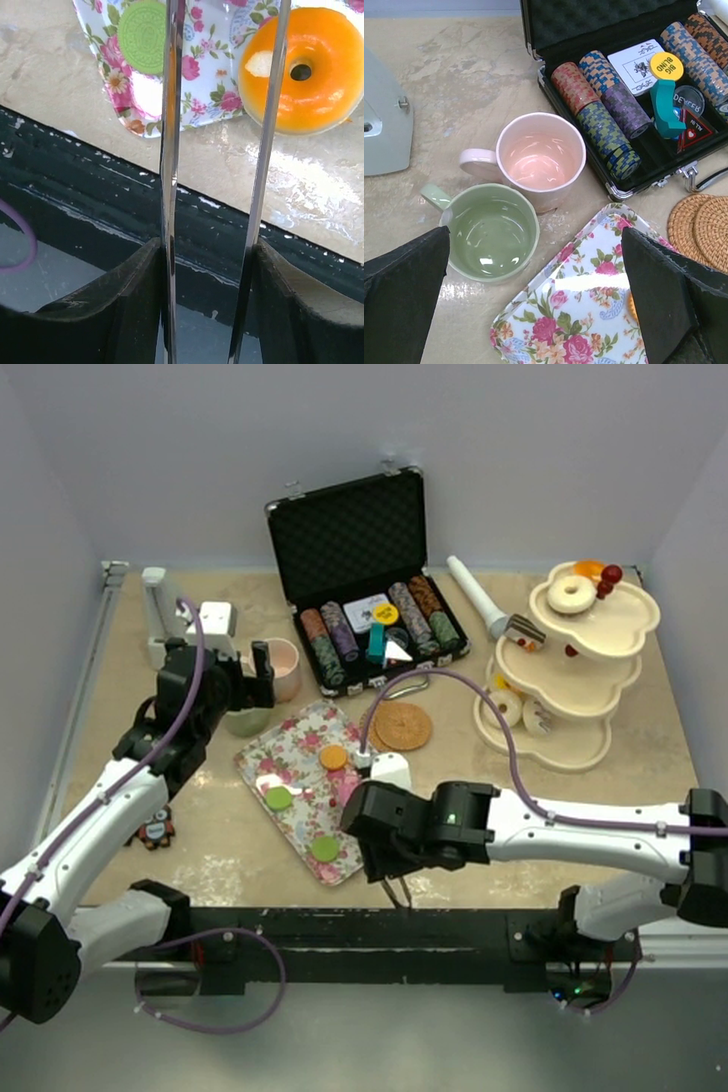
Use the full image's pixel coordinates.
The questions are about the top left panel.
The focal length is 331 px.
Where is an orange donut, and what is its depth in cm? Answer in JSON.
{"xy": [313, 75], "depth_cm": 17.4}
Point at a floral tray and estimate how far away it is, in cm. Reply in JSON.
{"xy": [205, 93], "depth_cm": 22.7}
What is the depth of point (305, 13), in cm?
17.0
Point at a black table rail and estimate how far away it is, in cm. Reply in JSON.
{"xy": [62, 192], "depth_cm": 28.6}
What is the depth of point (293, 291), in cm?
8.5
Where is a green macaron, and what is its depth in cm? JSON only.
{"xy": [141, 33], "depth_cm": 21.2}
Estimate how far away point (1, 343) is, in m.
0.038
